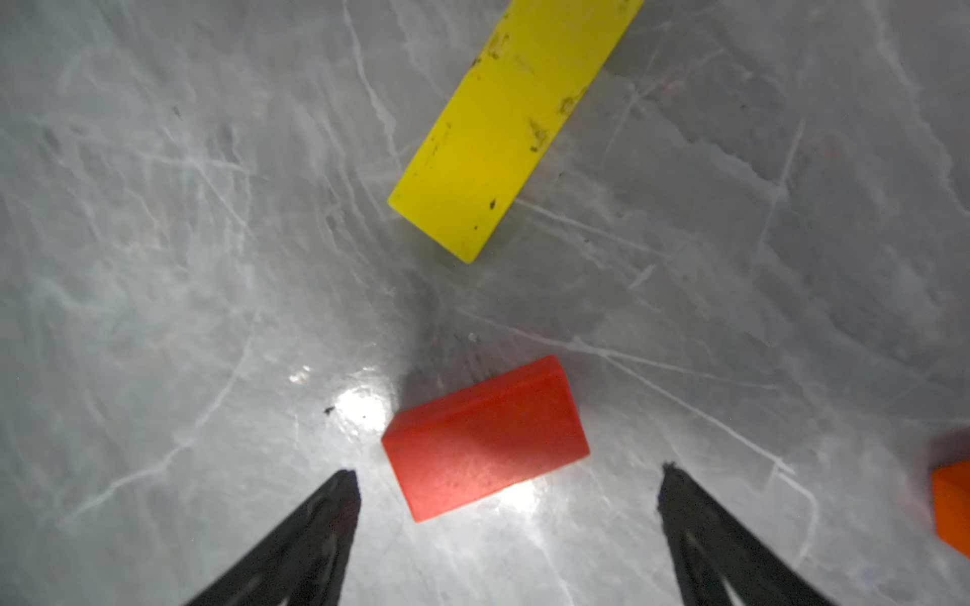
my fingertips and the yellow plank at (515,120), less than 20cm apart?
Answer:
yes
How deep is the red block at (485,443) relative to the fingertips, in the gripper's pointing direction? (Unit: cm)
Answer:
1.2cm
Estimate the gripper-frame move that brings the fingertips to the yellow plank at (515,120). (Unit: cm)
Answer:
right by 0.5cm, up by 8.7cm, forward by 4.3cm
